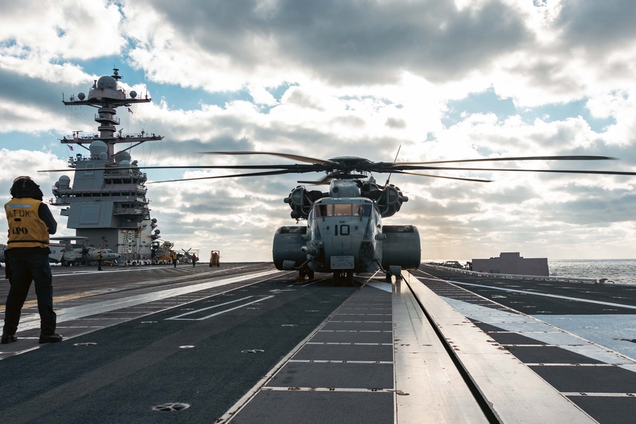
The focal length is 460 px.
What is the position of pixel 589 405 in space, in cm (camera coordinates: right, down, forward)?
(254, 181, 428)

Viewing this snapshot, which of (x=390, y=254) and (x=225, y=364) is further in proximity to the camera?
(x=390, y=254)

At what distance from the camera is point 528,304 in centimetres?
1365

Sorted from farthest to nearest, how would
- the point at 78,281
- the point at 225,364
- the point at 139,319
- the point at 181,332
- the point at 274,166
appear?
the point at 78,281
the point at 274,166
the point at 139,319
the point at 181,332
the point at 225,364

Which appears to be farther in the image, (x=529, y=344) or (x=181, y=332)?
(x=181, y=332)

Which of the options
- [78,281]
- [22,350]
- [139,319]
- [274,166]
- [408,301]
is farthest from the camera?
[78,281]

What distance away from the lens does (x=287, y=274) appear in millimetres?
33940

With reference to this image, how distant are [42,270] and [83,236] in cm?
7060

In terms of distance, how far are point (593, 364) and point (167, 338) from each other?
21.5ft

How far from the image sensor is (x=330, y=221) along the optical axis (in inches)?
834

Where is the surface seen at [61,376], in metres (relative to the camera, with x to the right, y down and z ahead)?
(-3.09, 1.98, 5.58)

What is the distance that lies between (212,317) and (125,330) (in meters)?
2.15

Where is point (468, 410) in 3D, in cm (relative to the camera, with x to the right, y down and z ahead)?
(132, 174, 403)

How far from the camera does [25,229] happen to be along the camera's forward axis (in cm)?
791

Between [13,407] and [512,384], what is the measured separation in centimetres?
496

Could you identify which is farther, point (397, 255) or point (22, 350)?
point (397, 255)

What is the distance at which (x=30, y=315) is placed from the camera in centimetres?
1161

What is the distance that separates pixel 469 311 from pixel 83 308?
34.3 feet

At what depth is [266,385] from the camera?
4.92 metres

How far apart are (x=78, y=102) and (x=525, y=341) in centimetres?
8339

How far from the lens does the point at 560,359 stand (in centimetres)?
624

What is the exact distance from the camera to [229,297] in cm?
1616

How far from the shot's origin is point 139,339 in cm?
800
